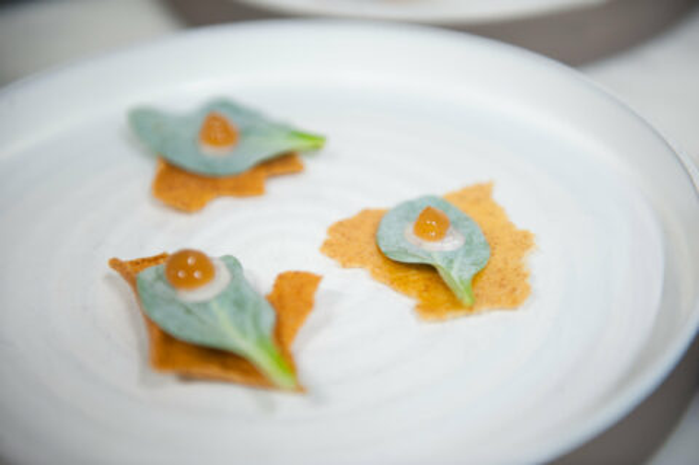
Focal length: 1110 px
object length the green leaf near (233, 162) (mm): 55
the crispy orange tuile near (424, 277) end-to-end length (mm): 53
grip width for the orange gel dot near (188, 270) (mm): 12
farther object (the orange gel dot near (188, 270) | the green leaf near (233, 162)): green leaf
